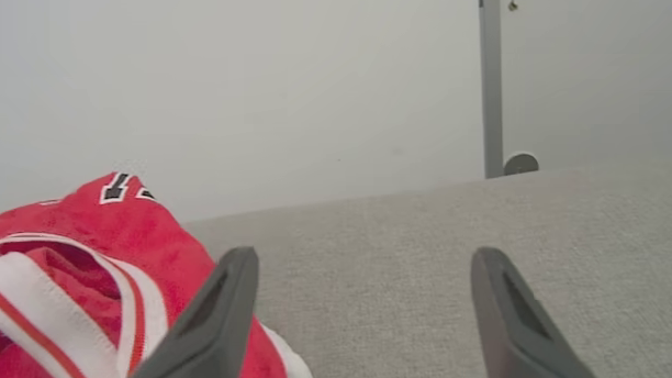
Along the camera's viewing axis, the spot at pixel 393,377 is 25 centimeters out.
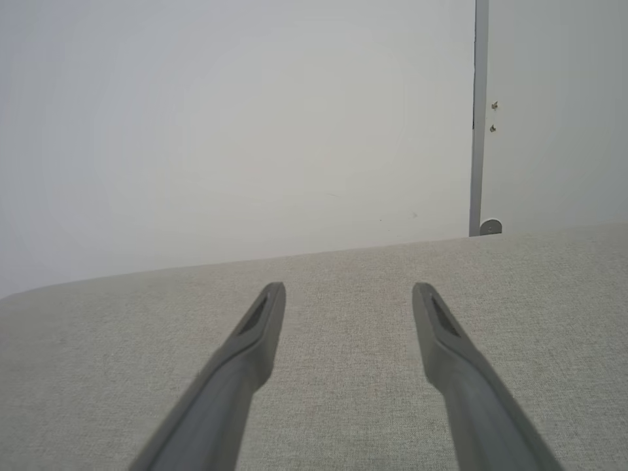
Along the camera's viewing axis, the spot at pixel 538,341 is 23 centimeters out.
